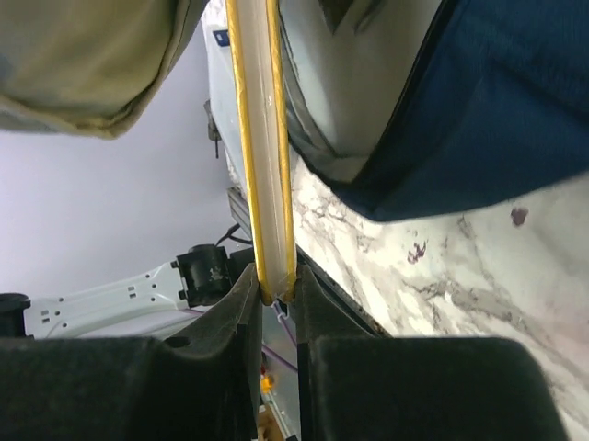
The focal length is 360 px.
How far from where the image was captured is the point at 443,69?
0.354 feet

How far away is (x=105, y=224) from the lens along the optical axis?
74.1 centimetres

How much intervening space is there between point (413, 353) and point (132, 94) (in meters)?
0.197

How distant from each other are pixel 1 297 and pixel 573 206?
58.3 centimetres

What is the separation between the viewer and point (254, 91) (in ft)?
0.318

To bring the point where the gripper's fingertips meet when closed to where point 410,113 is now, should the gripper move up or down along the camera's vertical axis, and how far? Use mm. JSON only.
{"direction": "up", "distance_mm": 58}

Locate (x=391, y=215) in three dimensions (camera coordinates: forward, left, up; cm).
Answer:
(15.7, -4.1, 0.3)

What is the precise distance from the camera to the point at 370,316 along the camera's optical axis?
12.79 inches

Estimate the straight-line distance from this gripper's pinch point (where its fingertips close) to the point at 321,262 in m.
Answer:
0.255

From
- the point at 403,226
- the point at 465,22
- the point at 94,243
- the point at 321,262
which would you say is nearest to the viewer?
the point at 465,22

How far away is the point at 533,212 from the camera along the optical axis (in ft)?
0.504

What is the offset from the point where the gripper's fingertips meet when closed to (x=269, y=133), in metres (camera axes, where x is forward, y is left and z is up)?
(-0.047, 0.002, 0.045)

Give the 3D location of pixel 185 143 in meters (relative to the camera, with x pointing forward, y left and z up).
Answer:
(0.745, 0.232, 0.165)

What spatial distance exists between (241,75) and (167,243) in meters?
0.765

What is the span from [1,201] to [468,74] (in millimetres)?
815

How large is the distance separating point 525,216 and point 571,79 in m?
0.084

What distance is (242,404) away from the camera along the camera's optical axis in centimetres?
6.9

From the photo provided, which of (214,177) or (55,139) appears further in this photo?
(214,177)

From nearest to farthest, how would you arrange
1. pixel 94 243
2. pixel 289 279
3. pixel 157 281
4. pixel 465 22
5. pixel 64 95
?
pixel 465 22 < pixel 289 279 < pixel 64 95 < pixel 157 281 < pixel 94 243

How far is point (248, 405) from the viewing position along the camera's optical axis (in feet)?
0.251

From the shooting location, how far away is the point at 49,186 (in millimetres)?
680

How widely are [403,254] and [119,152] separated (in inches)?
25.31

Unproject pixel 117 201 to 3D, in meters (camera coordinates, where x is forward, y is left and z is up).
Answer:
(0.735, 0.369, 0.044)

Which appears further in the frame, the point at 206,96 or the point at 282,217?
the point at 206,96

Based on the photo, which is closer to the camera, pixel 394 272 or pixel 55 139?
pixel 394 272

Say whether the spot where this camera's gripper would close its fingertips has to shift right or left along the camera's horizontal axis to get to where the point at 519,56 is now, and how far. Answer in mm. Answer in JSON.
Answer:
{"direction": "right", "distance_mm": 62}

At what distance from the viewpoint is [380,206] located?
0.155m
